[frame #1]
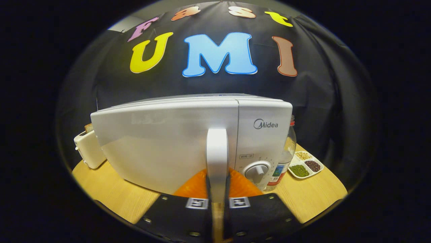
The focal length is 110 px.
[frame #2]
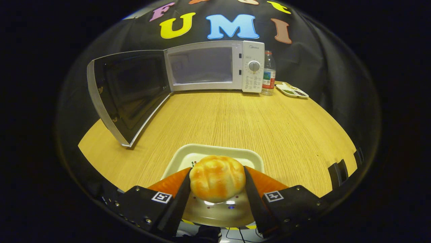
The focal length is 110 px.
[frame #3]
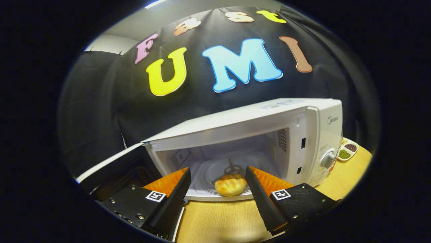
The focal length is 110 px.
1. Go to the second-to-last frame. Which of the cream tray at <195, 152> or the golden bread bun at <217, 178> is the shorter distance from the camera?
The golden bread bun.
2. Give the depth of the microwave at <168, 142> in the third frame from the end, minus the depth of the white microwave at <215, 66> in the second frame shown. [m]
-0.217 metres.
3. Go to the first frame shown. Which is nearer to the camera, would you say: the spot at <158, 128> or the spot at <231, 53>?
The spot at <158, 128>.
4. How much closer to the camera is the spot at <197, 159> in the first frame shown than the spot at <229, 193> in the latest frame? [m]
0.065 metres.
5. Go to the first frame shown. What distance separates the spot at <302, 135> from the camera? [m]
About 0.484 metres.
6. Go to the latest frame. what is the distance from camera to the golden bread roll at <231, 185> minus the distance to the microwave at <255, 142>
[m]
About -0.196 metres.
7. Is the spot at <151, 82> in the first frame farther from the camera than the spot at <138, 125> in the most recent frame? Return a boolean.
False
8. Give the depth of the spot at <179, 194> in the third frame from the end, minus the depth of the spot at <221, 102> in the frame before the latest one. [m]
-0.312 metres.
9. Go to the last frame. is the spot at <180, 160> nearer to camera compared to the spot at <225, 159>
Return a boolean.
True
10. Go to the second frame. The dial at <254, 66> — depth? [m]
About 0.312 metres.
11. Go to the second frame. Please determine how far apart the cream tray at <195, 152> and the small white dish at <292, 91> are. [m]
About 0.553 metres.
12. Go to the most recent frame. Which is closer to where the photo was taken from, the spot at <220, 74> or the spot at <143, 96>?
The spot at <220, 74>.
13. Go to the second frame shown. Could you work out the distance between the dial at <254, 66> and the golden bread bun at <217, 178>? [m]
About 0.384 metres.
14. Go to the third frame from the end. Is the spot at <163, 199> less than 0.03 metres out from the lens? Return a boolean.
False
